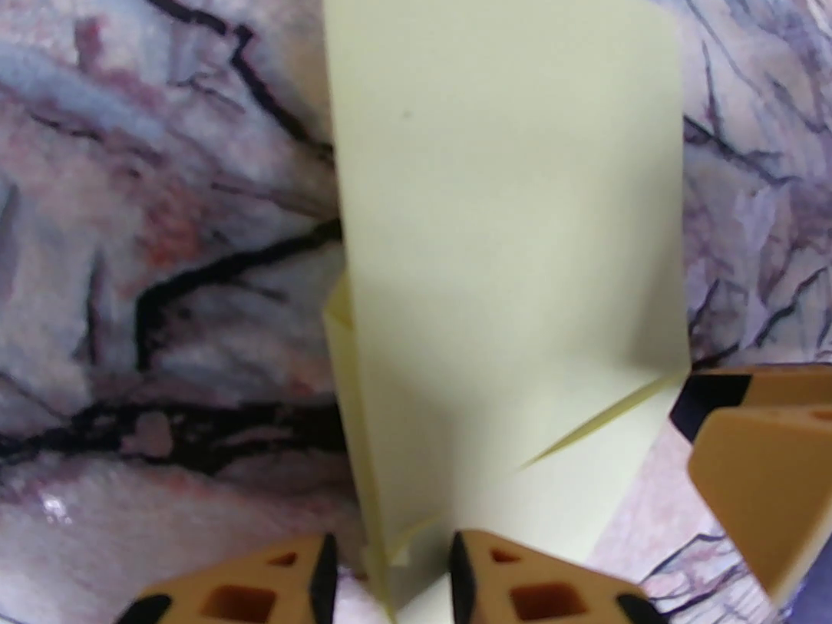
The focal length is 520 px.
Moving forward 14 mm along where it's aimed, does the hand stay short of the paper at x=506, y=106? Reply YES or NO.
YES

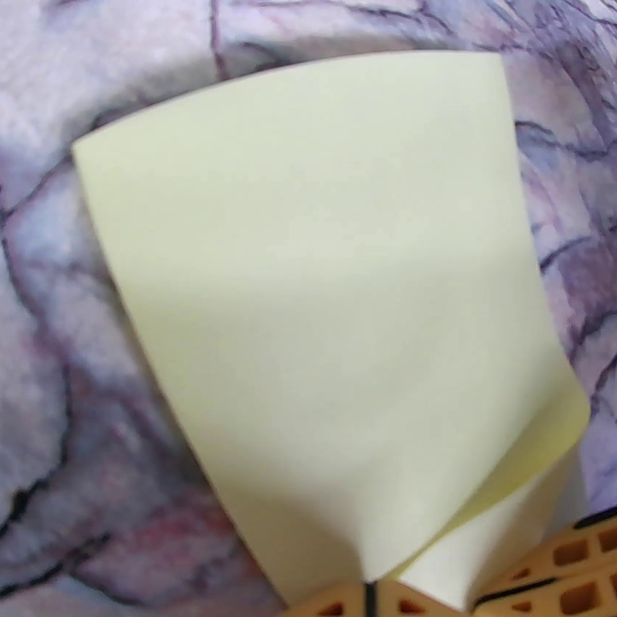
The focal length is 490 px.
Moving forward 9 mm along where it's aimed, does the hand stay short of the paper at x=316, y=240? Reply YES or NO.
YES

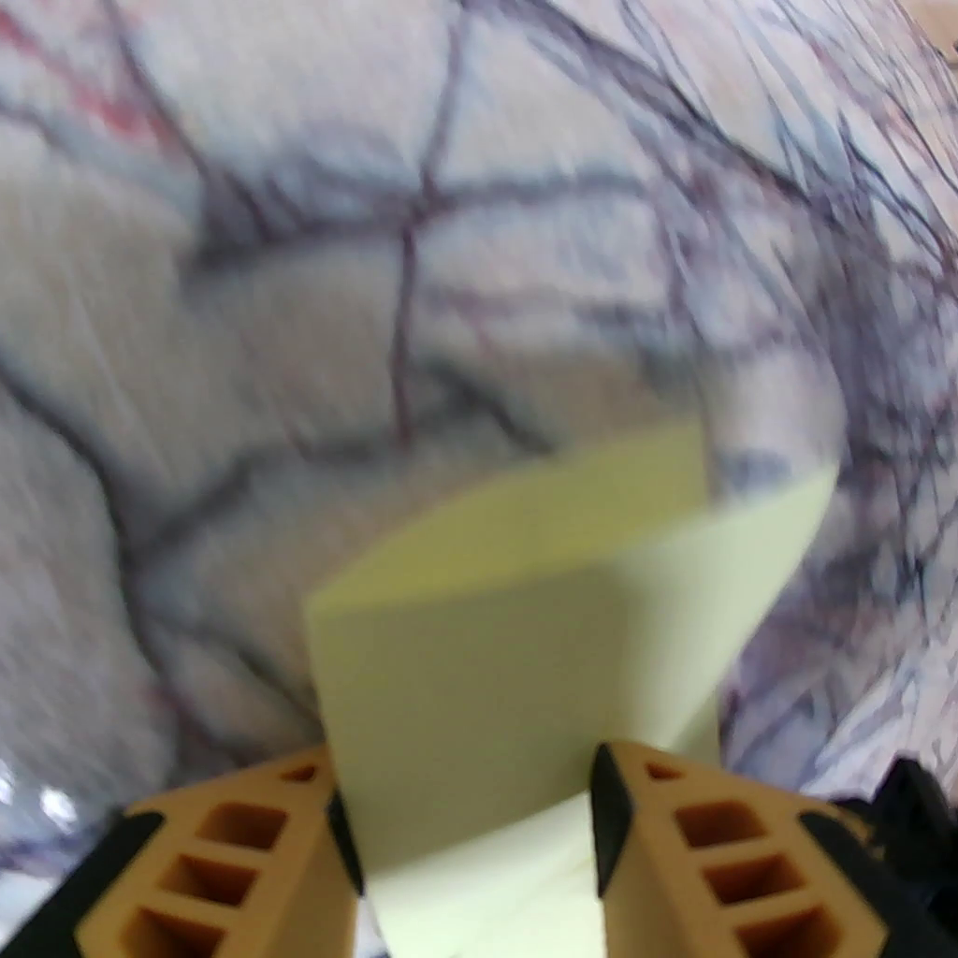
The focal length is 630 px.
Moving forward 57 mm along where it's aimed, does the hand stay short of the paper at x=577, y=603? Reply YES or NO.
NO

